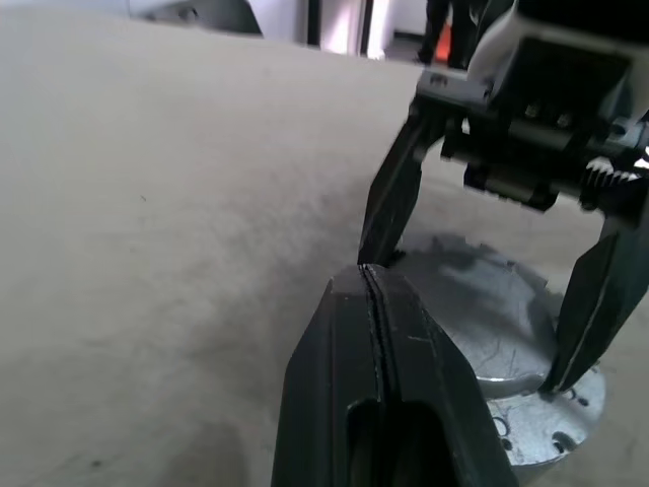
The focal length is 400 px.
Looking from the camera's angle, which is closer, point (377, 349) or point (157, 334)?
point (377, 349)

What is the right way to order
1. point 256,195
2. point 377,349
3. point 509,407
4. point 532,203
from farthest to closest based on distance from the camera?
point 256,195 > point 532,203 > point 509,407 > point 377,349

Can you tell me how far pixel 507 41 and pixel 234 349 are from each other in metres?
0.145

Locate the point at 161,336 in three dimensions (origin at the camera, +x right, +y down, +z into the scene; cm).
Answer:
(-6.2, 3.5, 15.3)

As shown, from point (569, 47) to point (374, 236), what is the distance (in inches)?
3.37

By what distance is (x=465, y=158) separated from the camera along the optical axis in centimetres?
15.5

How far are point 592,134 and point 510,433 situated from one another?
101mm

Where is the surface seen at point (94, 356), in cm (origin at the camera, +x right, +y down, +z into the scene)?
(-8.2, 4.0, 14.2)

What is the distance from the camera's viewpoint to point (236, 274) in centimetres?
18.4

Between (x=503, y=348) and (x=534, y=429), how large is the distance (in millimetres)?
23

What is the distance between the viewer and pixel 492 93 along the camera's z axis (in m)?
0.139

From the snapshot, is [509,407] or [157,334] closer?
[509,407]

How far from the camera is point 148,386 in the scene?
135 mm

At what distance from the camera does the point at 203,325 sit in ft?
0.521

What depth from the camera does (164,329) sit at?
155 mm

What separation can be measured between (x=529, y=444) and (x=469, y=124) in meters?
0.107

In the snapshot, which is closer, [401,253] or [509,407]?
[509,407]

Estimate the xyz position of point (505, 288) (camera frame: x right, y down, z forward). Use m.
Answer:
(0.069, 0.016, 0.151)

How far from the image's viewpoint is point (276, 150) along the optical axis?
290 millimetres

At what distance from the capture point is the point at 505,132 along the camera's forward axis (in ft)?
0.466

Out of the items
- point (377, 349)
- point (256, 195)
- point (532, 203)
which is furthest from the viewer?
point (256, 195)

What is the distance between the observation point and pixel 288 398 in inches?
2.46

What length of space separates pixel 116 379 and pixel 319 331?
0.099m
